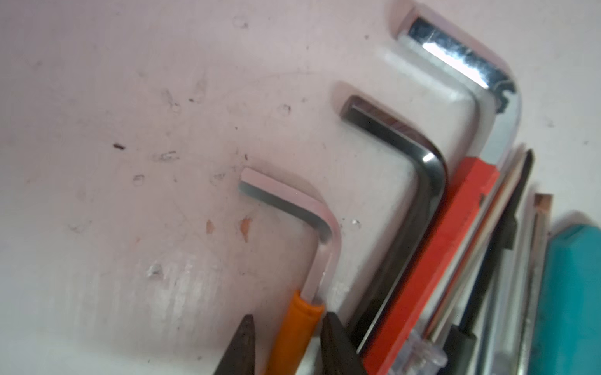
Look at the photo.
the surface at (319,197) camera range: 0.094 m
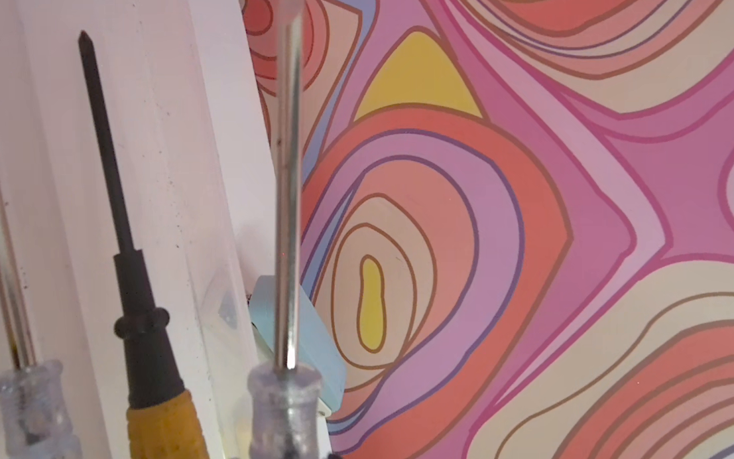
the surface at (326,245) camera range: 0.487 m
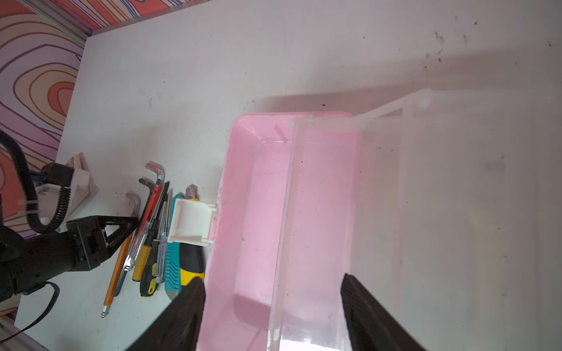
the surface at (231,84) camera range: 0.355 m
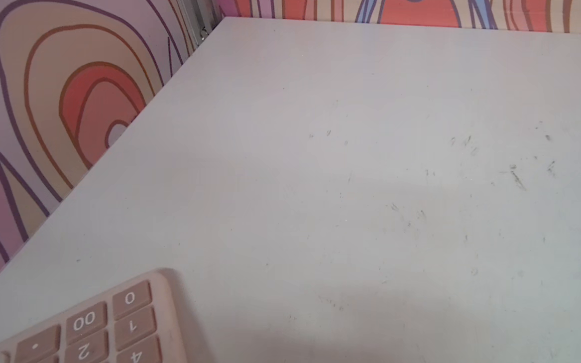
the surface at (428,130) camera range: 0.253 m
